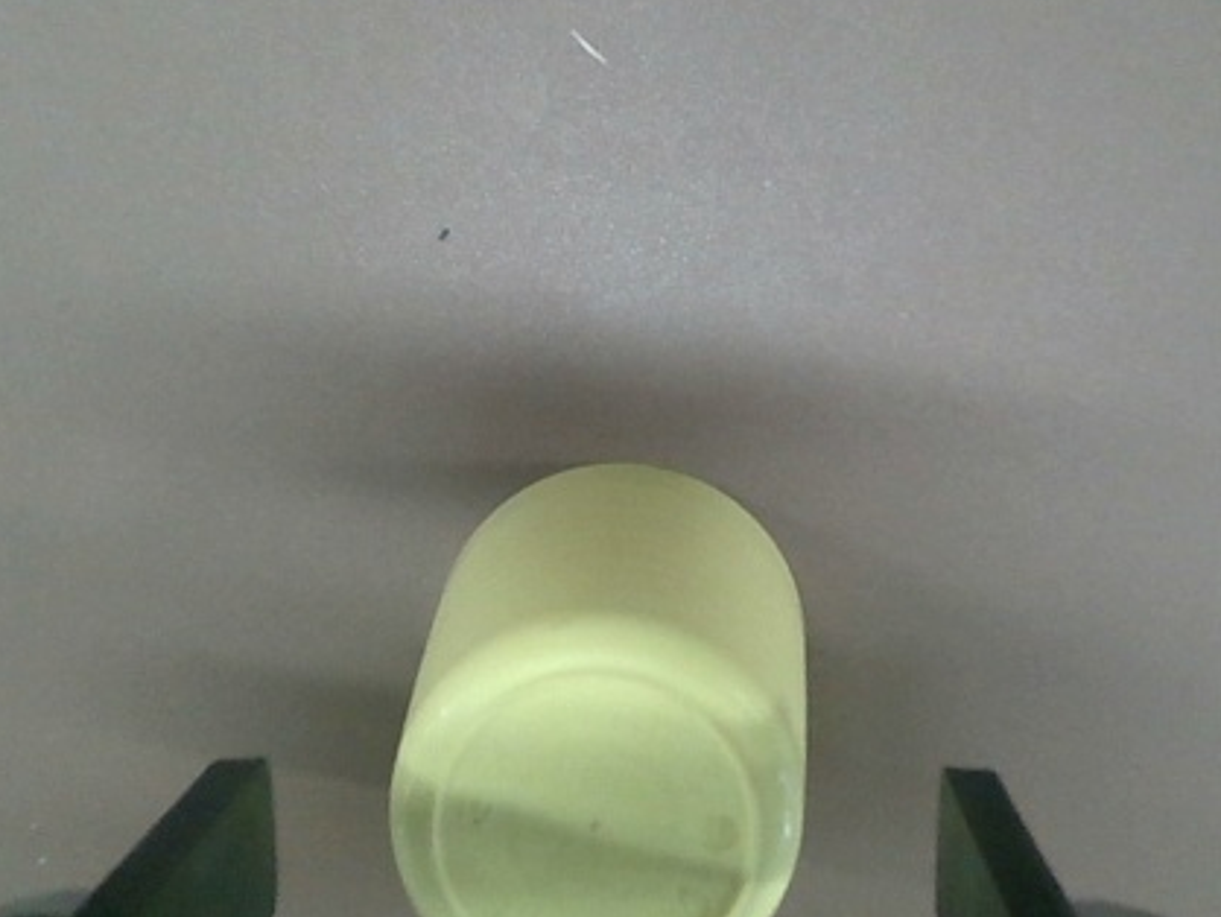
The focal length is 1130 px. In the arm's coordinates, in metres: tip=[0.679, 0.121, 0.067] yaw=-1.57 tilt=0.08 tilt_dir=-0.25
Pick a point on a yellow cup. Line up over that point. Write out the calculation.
Yellow cup: at (606, 737)
Where the gripper would land: (616, 795)
Error right in the image ≈ -0.001 m
Error up in the image ≈ 0.014 m
Image right, in the arm's axes = (cos(yaw), sin(yaw)) = (cos(-1.57), sin(-1.57)) = (0.001, -1.000)
Image up, in the arm's axes = (-sin(yaw), cos(yaw)) = (1.000, 0.001)
Move = error right * image right + error up * image up = -0.001 * (0.001, -1.000) + 0.014 * (1.000, 0.001) = (0.014, 0.001) m
New position = tip + move = (0.679, 0.121) + (0.014, 0.001) = (0.693, 0.122) m
Length of the move = sqrt(0.014^2 + 0.001^2) = 0.014 m
Lined up before moving (within 0.02 m)? 0.014 < 0.02, so yes
